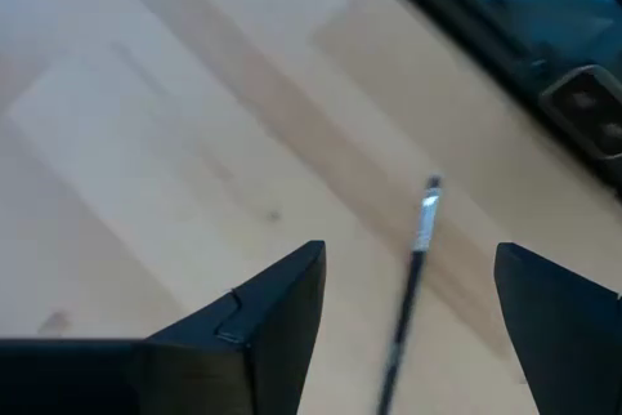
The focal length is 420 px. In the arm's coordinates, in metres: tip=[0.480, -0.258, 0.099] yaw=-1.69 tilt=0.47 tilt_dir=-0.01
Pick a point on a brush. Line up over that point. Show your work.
Brush: pixel (408, 289)
Going straight down, the gripper lands at: (403, 249)
Error right in the picture ≈ 0.002 m
Error up in the picture ≈ -0.019 m
Picture right, in the arm's axes = (cos(yaw), sin(yaw)) = (cos(-1.69), sin(-1.69)) = (-0.119, -0.993)
Picture up, in the arm's axes = (-sin(yaw), cos(yaw)) = (0.993, -0.119)
Move = error right * picture right + error up * picture up = 0.002 * (-0.119, -0.993) + (-0.019) * (0.993, -0.119) = (-0.019, 0.000) m
Goal = tip + move = (0.480, -0.258) + (-0.019, 0.000) = (0.461, -0.258) m
Length of the move = sqrt((-0.019)^2 + 0.000^2) = 0.019 m
Lined up before moving (within 0.02 m)? 0.019 < 0.02, so yes
